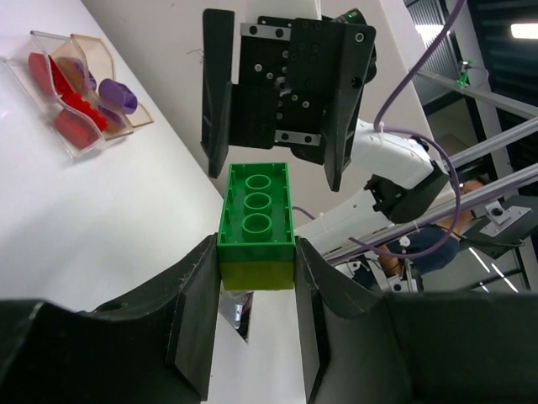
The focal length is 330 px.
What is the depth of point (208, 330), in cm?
11.3
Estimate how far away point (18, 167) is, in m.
0.390
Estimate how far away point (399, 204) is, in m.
0.532
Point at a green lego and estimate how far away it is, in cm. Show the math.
Pixel: (256, 239)
Edge pixels: (219, 226), (292, 226)
Size in pixels = 292 - 219 = 73 px
True size ≈ 3.1 cm
Distance = focal length × true size / size in pixels = 330 × 3.1 / 73 = 14.0 cm
